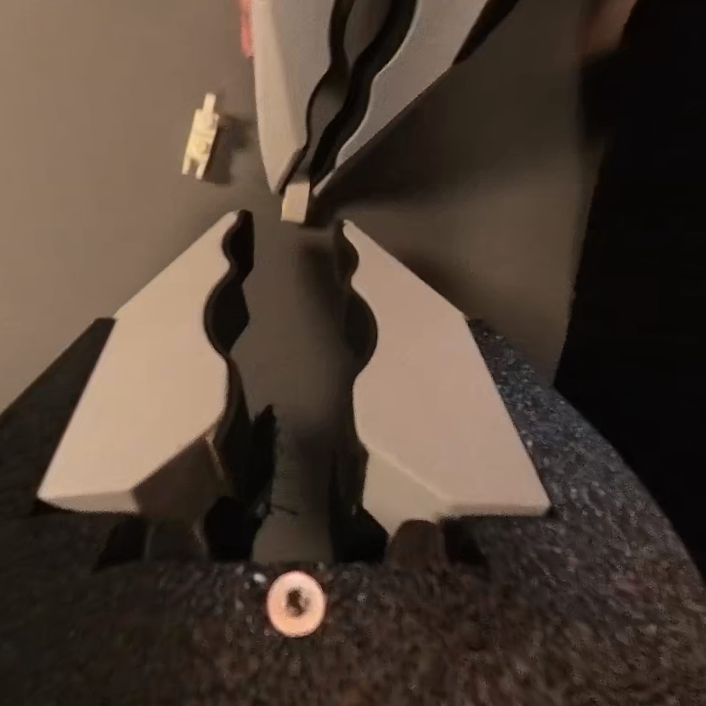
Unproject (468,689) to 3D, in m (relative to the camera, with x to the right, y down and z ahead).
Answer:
(0.009, 0.030, 0.052)

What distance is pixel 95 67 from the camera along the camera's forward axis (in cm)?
14.0

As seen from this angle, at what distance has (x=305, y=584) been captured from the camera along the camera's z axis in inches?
2.24

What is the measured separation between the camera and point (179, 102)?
0.500ft

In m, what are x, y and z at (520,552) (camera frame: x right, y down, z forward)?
(0.019, 0.023, 0.067)

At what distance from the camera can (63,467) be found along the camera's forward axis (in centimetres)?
6.6

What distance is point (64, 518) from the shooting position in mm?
61

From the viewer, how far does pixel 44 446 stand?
6.7cm

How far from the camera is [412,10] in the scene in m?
0.123

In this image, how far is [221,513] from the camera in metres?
0.160

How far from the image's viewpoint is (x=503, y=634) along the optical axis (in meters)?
0.056

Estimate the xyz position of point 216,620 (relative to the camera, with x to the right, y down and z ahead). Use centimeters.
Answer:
(-1.5, 2.6, 5.2)
